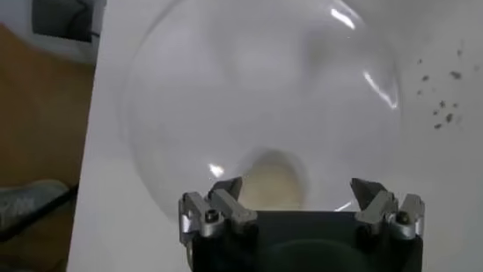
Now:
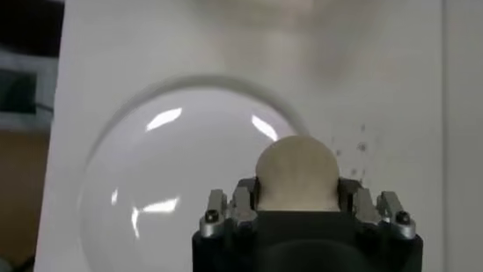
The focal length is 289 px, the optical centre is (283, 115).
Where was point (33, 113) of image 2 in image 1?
[89, 41]
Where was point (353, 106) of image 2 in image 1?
[450, 23]
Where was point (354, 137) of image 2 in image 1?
[447, 62]
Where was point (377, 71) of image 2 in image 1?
out of view
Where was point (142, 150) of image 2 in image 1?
[198, 46]
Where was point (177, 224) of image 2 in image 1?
[231, 137]
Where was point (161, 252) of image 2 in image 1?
[211, 165]
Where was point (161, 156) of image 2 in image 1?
[219, 56]
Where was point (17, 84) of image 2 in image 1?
[76, 11]
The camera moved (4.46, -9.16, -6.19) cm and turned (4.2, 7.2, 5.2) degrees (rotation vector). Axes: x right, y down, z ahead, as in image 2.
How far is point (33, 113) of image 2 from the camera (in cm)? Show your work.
In image 1: (89, 41)
Lens distortion: small
Without the rotation = (89, 41) rotated by (-4.2, -7.2, -5.2) degrees = (29, 78)
Disparity in y = 78 - 113 = -35 px
Pixels from centre = 78 - 115 = -37 px
Depth = (focal length * move down - pixels from centre * move ahead) / disparity = (289 * (-9.16) - (-37) * (-6.19)) / (-35) = (-2647.24 - 229.03) / (-35) = -2876.27 / (-35) = 82.2 cm
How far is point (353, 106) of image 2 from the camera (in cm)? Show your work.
In image 1: (450, 23)
Lens distortion: small
Without the rotation = (450, 23) rotated by (-4.2, -7.2, -5.2) degrees = (395, 39)
Disparity in y = 39 - 106 = -67 px
Pixels from centre = 39 - 115 = -76 px
Depth = (focal length * move down - pixels from centre * move ahead) / disparity = (289 * (-9.16) - (-76) * (-6.19)) / (-67) = (-2647.24 - 470.44) / (-67) = -3117.68 / (-67) = 46.5 cm
